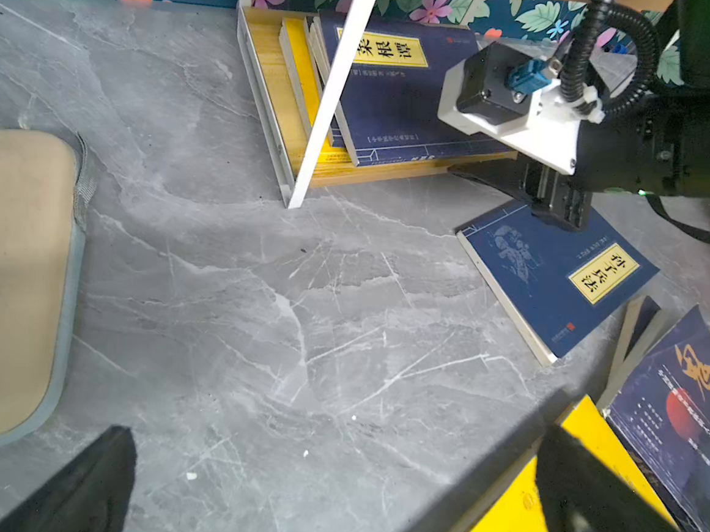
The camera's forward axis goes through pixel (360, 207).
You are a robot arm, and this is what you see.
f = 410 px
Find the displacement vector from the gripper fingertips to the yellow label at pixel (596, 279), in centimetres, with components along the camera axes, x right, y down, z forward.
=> (25.3, 0.7, 30.5)
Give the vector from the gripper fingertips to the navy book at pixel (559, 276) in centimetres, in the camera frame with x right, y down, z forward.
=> (21.3, 0.3, 29.6)
